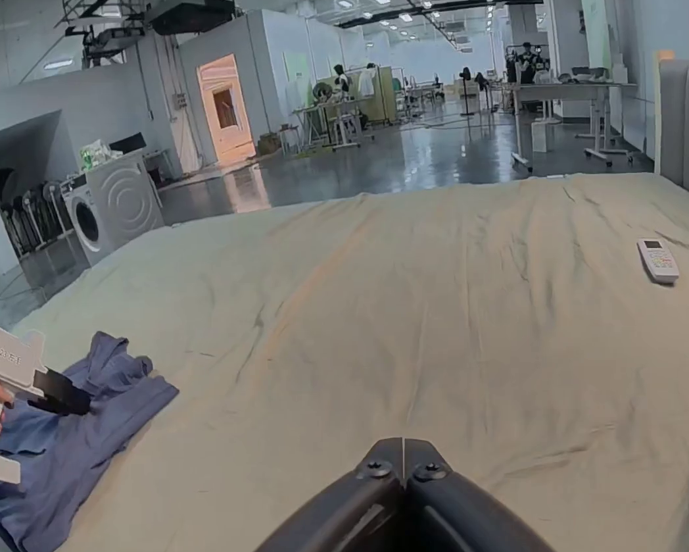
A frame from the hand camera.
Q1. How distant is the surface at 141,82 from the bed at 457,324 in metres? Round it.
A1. 8.5 metres

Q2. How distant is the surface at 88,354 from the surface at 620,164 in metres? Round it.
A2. 3.7 metres

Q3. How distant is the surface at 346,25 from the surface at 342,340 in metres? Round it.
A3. 7.6 metres

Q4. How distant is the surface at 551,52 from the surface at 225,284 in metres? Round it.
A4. 6.0 metres

